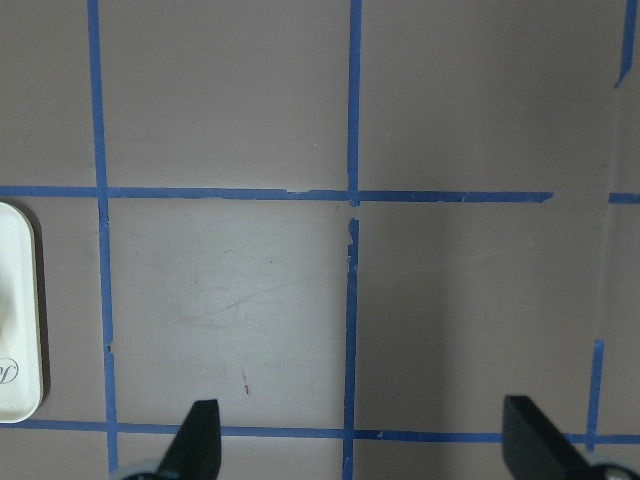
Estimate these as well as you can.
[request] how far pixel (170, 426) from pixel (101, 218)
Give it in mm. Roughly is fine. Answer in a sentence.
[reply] Measured point to point, pixel (170, 426) and pixel (101, 218) are 221 millimeters apart.
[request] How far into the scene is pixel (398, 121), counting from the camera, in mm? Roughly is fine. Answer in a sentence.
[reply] The image puts pixel (398, 121) at a depth of 428 millimeters.
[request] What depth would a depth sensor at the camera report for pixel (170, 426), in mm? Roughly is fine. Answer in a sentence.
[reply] In camera coordinates, pixel (170, 426) has a depth of 473 millimeters.
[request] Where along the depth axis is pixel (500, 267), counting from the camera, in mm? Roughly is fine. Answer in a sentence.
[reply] Pixel (500, 267) sits 443 millimeters from the camera.
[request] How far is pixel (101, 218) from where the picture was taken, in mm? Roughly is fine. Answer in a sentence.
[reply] From the viewpoint of this photo, pixel (101, 218) is 447 millimeters away.
